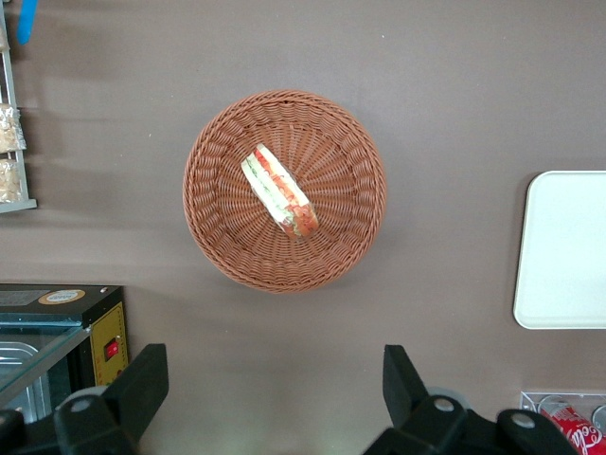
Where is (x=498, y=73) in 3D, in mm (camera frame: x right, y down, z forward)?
(289, -238, 546)

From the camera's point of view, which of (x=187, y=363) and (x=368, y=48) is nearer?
(x=368, y=48)

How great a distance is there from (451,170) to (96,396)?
56.9 centimetres

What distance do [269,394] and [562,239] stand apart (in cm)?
56.4

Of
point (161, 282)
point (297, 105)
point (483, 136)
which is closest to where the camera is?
point (297, 105)

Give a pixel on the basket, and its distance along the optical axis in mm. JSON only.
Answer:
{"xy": [219, 151], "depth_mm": 550}

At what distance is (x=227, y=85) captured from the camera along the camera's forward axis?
55.3cm

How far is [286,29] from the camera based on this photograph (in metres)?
0.537

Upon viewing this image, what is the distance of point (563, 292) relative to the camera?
2.010 ft

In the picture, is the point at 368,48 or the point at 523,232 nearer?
the point at 368,48

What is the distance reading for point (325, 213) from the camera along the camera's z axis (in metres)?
0.577

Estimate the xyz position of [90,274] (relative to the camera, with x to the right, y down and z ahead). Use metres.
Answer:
(-0.363, 0.071, 0.615)

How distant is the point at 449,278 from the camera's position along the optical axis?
611 mm

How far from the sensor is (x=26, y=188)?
574mm

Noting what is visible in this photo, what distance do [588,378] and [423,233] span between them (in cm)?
40.3

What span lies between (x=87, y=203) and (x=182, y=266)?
0.182 metres

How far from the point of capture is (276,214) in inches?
18.45

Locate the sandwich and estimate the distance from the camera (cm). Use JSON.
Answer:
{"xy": [279, 191], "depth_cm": 47.8}

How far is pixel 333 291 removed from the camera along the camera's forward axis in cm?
61.8
